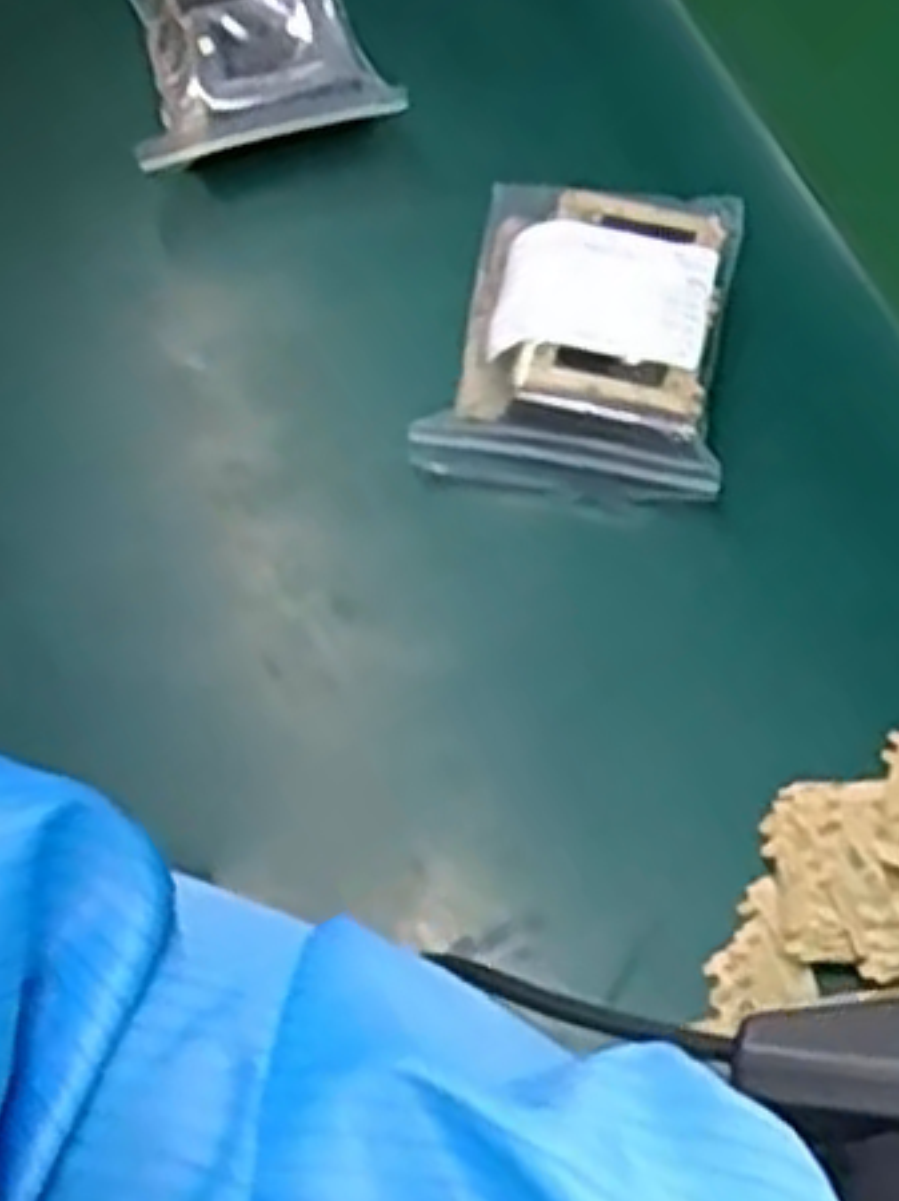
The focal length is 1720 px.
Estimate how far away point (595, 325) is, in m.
0.510
